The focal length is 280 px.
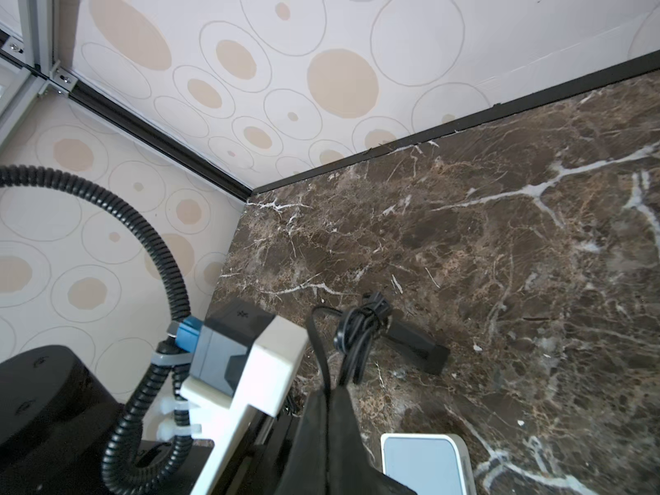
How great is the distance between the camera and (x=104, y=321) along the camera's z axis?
55.6cm

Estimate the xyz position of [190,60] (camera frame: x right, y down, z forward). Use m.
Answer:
(-0.215, -0.270, 0.425)

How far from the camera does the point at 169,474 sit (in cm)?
14.9

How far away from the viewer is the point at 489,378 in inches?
9.30

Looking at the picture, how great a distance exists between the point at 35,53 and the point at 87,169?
0.18 m

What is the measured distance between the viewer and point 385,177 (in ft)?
1.32

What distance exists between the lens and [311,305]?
41.2 cm

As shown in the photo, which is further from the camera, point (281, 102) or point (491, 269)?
point (281, 102)

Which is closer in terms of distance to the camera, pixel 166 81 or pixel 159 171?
pixel 166 81

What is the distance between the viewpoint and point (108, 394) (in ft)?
0.50

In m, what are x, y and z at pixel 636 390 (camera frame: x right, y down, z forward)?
(0.199, 0.087, 0.181)

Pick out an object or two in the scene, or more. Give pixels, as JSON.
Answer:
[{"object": "black power adapter", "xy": [417, 342]}, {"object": "thin black cord", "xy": [356, 338]}]

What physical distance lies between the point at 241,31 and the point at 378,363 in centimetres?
42.6

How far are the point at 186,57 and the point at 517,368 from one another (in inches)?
21.96

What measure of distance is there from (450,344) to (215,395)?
0.721 feet

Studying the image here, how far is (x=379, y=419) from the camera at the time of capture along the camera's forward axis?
28.5cm

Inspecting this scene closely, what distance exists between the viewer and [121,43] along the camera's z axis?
431 mm
